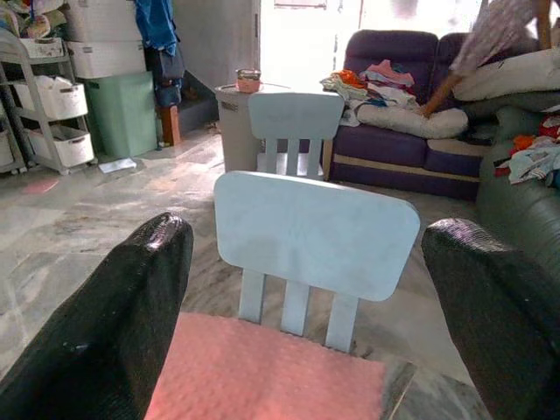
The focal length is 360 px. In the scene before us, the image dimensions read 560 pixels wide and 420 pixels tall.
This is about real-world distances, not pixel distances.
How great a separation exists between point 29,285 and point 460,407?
1.427m

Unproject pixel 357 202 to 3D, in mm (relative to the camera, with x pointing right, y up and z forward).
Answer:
(124, 9, 580)

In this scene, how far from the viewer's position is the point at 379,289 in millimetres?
607

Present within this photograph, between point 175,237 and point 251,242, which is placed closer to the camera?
point 175,237

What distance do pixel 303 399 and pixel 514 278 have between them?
0.552 m

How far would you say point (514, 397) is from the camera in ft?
0.221

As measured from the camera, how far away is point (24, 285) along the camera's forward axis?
50.11 inches

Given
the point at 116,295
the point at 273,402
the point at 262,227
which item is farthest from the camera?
the point at 262,227

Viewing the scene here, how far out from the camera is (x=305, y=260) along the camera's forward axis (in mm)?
635

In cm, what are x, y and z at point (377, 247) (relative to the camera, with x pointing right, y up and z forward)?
(15.9, -6.4, 58.7)

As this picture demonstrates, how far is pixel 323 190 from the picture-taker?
0.594m

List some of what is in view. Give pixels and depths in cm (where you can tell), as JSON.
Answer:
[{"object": "person", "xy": [503, 36]}, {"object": "pillow", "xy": [263, 377], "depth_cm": 57.3}]

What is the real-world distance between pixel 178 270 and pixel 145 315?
23 mm

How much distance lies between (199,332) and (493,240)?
0.659 m

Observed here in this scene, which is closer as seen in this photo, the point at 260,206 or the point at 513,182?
the point at 260,206

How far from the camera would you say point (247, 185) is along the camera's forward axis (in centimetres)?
63.3

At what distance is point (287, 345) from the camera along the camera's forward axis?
2.097 ft

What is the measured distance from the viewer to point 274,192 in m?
0.621
